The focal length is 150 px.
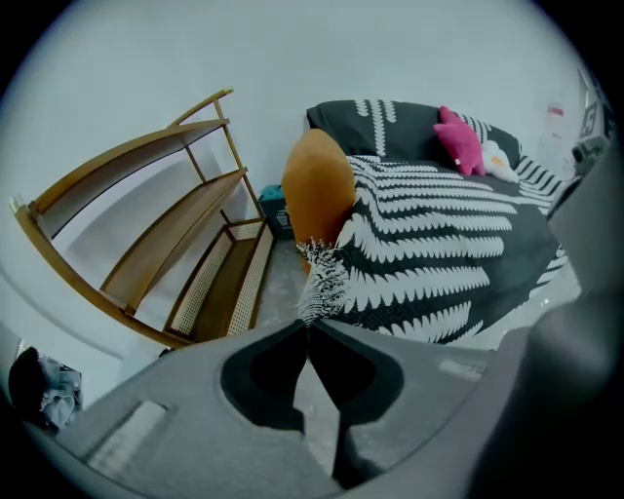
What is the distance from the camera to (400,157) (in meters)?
0.58

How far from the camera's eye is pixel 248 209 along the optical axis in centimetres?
80.2

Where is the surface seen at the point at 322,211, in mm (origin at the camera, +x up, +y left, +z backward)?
(46, -14, -182)

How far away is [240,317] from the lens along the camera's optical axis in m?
0.47

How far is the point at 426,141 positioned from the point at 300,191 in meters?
0.81

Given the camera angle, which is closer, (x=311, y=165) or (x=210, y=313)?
(x=311, y=165)

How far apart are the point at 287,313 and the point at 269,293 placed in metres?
0.13

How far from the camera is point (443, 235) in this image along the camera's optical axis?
0.24 m

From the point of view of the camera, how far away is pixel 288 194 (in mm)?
176

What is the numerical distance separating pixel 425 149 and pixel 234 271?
1.15m

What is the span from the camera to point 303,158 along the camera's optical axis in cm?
16.0

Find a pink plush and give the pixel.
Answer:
(458, 142)

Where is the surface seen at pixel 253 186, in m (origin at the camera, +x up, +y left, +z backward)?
(0.368, 0.342, -0.819)

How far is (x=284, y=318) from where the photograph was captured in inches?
22.44

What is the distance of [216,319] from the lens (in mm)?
543

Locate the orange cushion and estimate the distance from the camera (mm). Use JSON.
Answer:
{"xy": [317, 190], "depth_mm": 167}

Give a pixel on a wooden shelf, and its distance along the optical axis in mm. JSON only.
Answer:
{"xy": [183, 242], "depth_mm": 292}

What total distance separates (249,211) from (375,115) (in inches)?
32.04

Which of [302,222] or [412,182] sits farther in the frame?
[412,182]

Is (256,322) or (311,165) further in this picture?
(256,322)
